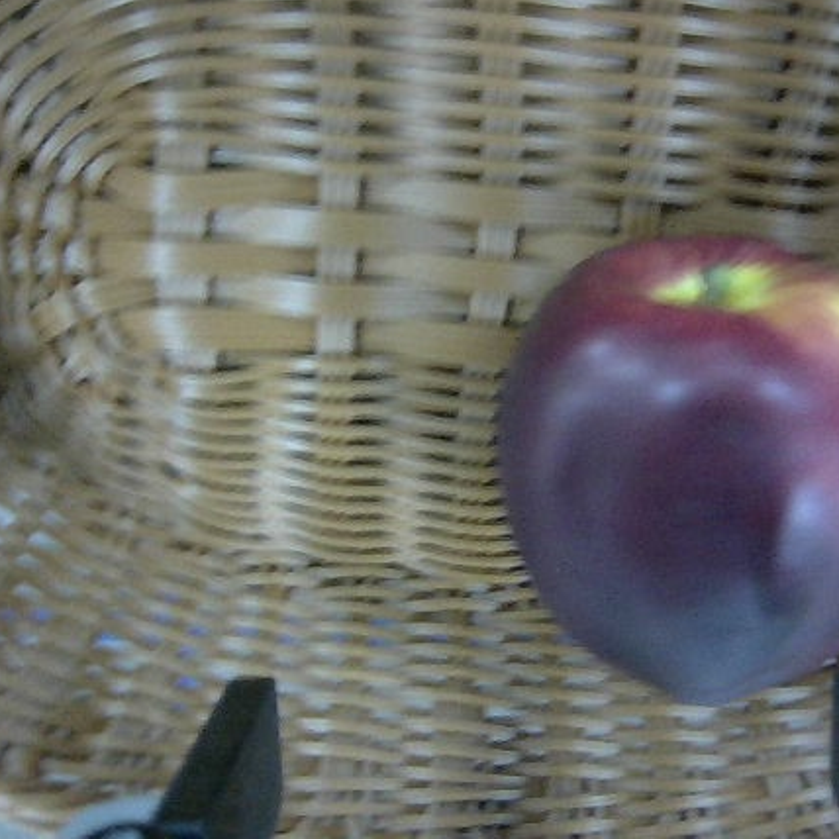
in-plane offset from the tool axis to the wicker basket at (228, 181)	7 centimeters to the left, 9 centimeters up.
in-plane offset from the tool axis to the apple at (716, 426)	3 centimeters to the right, 5 centimeters up.
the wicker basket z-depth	20 centimeters.
